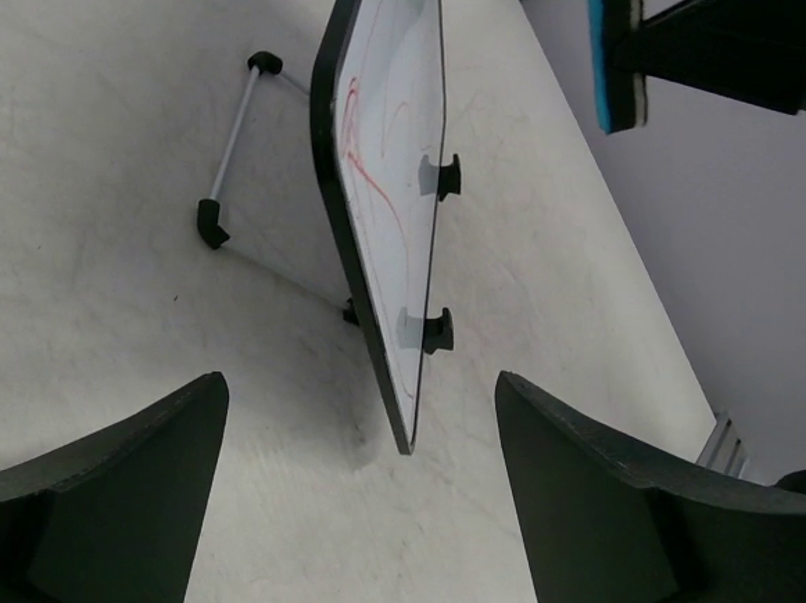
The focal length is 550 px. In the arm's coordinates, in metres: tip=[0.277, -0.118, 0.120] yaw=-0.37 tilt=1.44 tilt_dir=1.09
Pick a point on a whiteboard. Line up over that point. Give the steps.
Whiteboard: at (379, 75)
Spot straight below the gripper: (185, 466)
Offset right in the image ≈ -0.013 m (as if seen from straight overhead; perspective puts the point's pixel right of the landing spot)
Offset up in the image ≈ 0.096 m
Image right, in the arm's axes = (cos(yaw), sin(yaw)) = (cos(-0.37), sin(-0.37)) = (0.932, -0.362)
Image up, in the arm's axes = (-sin(yaw), cos(yaw)) = (0.362, 0.932)
Move = offset right × image right + offset up × image up = -0.013 × (0.932, -0.362) + 0.096 × (0.362, 0.932) = (0.023, 0.094) m
New position = tip + move = (0.277, -0.118) + (0.023, 0.094) = (0.300, -0.024) m
Distance to move = √(0.023² + 0.094²) = 0.097 m
Lined up already (within 0.02 m)? 0.097 ≥ 0.02, so no
